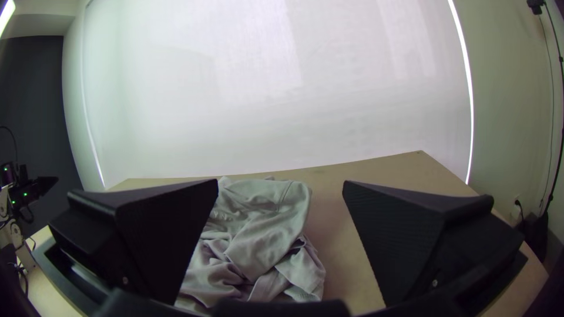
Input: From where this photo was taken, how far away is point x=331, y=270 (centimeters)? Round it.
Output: 20cm
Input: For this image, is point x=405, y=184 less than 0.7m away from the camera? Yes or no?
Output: yes
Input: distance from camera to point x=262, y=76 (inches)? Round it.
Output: 23in
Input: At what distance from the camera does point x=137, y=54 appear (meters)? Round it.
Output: 0.65m
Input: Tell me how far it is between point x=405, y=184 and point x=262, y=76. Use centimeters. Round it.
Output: 47cm
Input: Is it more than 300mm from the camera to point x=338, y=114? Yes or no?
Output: yes
